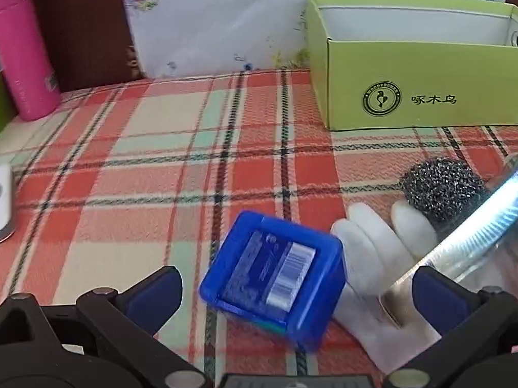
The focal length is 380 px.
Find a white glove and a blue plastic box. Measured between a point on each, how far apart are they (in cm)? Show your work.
White glove: pixel (379, 261), depth ≈ 23.8 cm
Blue plastic box: pixel (274, 274), depth ≈ 17.2 cm
Gap across the image ≈ 6.5 cm
Depth gap = 23.8 − 17.2 = 6.6 cm
Straight-line distance = √(gap across the image² + depth gap²) = √(6.5² + 6.6²) = 9.3 cm
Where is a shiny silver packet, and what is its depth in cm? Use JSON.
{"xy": [481, 220], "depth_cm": 18.8}
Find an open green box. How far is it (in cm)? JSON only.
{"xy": [445, 72], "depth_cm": 30.6}
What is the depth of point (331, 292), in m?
0.182
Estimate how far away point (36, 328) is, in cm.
6.8
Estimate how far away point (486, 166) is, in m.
0.308
